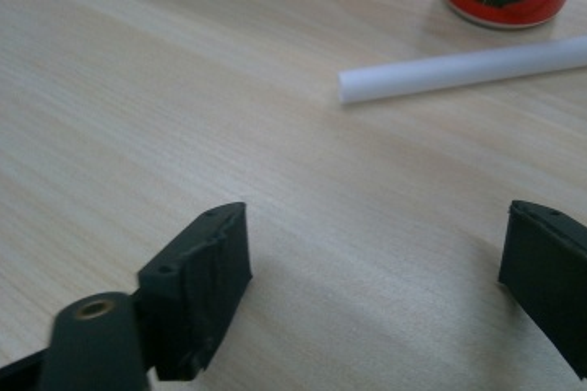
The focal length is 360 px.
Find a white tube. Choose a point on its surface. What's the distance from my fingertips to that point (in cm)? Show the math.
Where the fingertips would meet: at (371, 216), depth ~ 11.2 cm
White tube: at (457, 69), depth ~ 14.1 cm
Ahead = object depth - fingertip depth = 14.1 - 11.2 = 2.9 cm
Right of the fingertips ~ 3.7 cm
Down from the fingertips ~ -5.7 cm
Total distance = sqrt(ahead**2 + right**2 + down**2) = sqrt(2.9**2 + 3.7**2 + (-5.7)**2) = 7.4 cm
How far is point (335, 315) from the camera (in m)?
0.102
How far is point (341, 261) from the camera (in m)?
0.109
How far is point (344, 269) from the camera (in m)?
0.108
